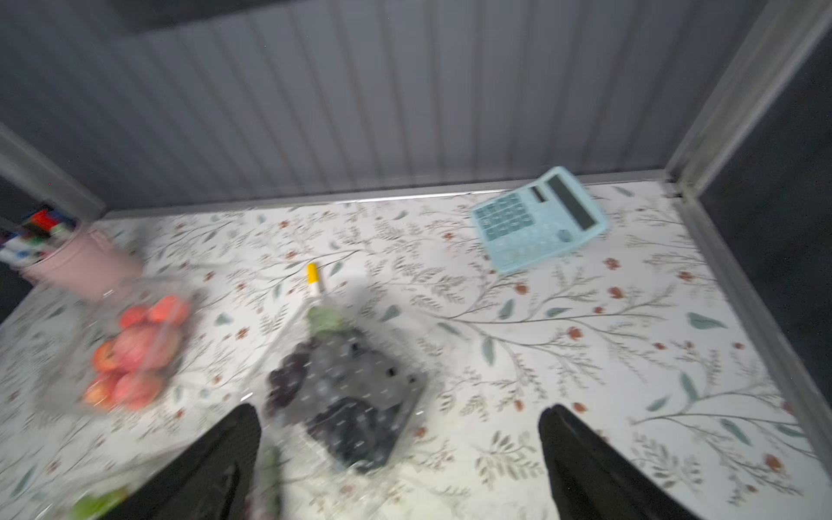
estimated depth of the blue calculator at x=533, y=224: 40.9 centimeters
estimated width of the blue calculator at x=533, y=224: 15.2 centimeters
